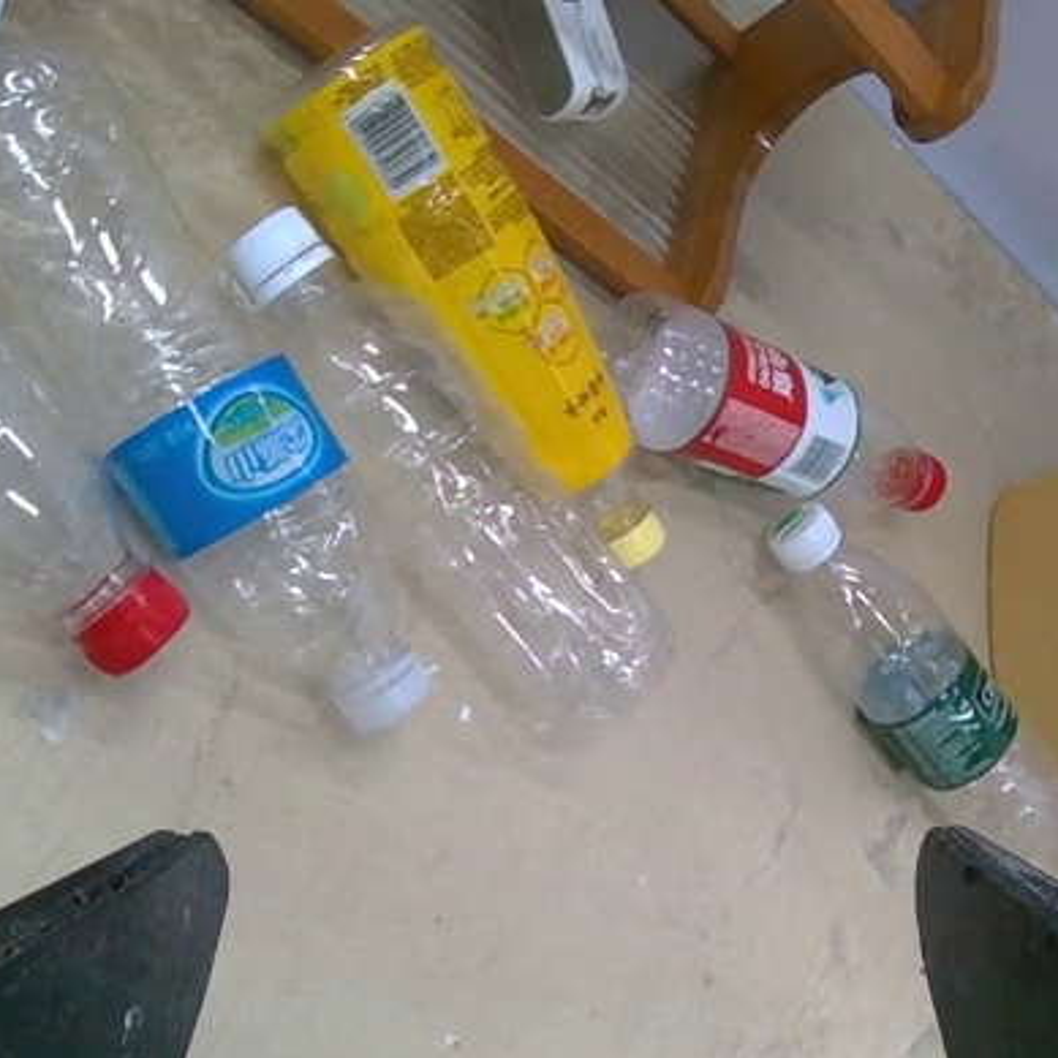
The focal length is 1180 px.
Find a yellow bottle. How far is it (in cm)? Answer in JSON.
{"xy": [379, 137], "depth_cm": 39.1}
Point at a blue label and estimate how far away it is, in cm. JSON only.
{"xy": [235, 450], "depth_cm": 34.4}
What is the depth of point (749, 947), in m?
0.54
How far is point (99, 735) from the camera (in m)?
0.36
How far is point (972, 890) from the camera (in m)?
0.13
